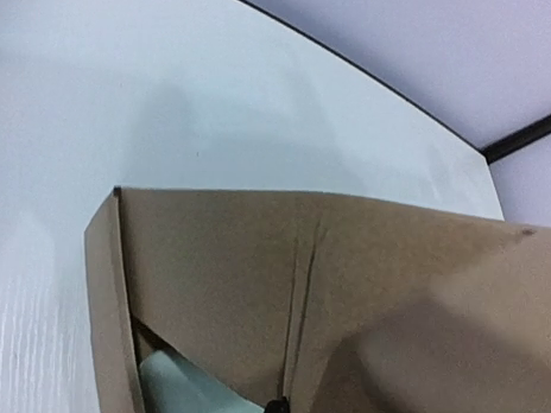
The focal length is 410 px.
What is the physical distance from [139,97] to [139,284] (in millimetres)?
170

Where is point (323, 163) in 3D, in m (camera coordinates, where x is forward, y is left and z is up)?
(0.410, -0.049, 0.044)

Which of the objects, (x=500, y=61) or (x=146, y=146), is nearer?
(x=146, y=146)

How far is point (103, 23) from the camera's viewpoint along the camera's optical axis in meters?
0.298

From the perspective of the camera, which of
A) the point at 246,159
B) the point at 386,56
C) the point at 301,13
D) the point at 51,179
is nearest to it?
the point at 51,179

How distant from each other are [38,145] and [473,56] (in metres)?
0.605

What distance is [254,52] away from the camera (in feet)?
1.344

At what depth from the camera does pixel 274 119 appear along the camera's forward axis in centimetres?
38.9

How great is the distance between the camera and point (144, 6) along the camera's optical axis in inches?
13.13

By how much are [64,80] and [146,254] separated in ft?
0.545

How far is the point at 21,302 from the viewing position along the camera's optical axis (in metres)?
0.191

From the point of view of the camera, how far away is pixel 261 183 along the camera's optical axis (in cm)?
34.4

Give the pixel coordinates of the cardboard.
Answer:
(380,272)

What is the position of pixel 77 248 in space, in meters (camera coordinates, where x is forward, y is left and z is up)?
(0.225, 0.119, -0.026)

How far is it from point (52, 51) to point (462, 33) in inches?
21.08

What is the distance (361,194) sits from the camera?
17.05 inches

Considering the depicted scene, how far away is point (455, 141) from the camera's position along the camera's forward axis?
70.6 centimetres

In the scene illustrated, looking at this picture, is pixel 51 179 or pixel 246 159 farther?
pixel 246 159
